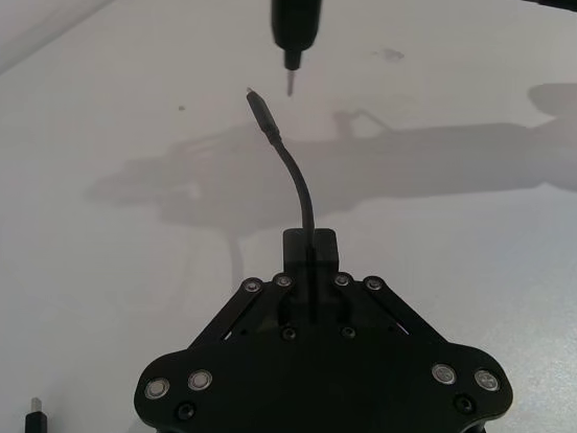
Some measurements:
Which one's further back, the spot at (231,15) or the spot at (260,175)?
Answer: The spot at (231,15), it's more distant.
Please give distance of the spot at (329,9) from the spot at (231,15).
Answer: Roughly 10.3 centimeters in a straight line.
Is the spot at (228,280) nearer the camera than the spot at (329,9), or is it the reverse?
Answer: The spot at (228,280) is the nearer one.
At what distance from the camera does the spot at (301,36) appear?
Answer: The spot at (301,36) sits about 17.7 centimeters away.
